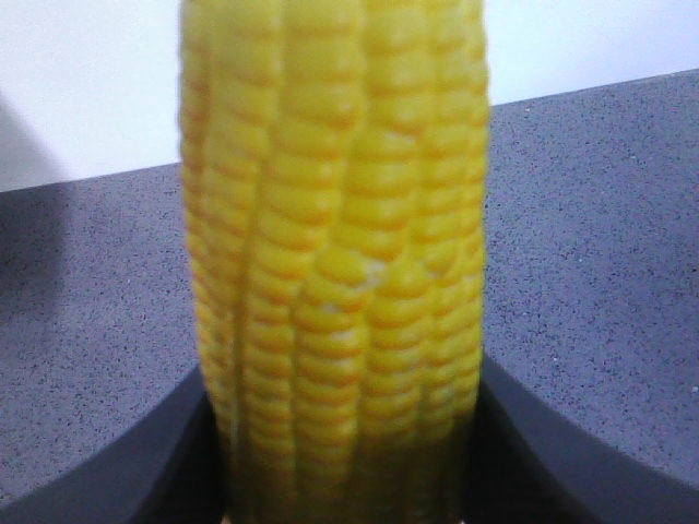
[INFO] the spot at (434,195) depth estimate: 2.9 inches.
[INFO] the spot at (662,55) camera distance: 19.2 inches.
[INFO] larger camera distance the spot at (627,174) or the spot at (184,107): The spot at (627,174).
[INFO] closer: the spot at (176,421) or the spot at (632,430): The spot at (176,421).
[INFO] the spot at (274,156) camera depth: 2.8 inches.
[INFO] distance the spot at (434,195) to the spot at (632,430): 15.2 inches.
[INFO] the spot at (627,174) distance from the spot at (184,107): 18.6 inches.
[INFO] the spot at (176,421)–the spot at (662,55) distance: 21.5 inches.
